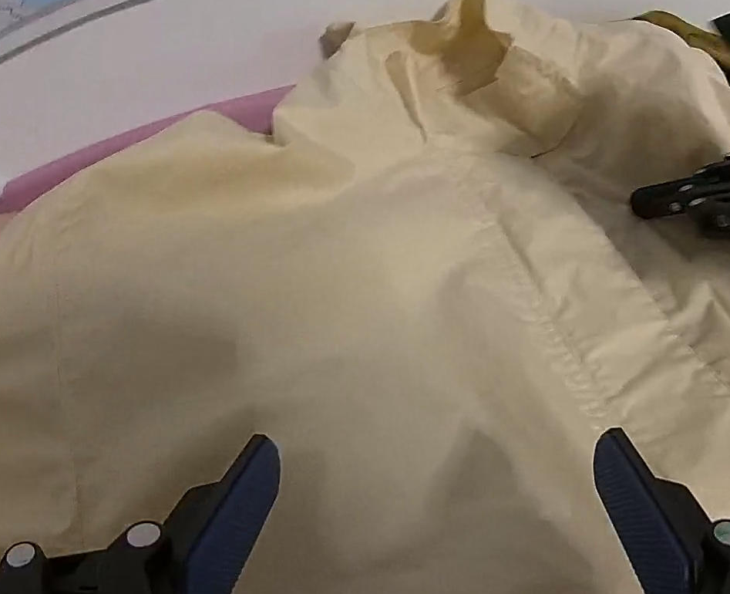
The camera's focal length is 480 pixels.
- distance camera to the spot at pixel (574, 34) (metres): 0.257
- the spot at pixel (216, 519) depth (from camera) (metres): 0.082
- camera range to the spot at pixel (681, 11) (metres): 0.339
- the spot at pixel (550, 190) z distance from camera (metres): 0.232
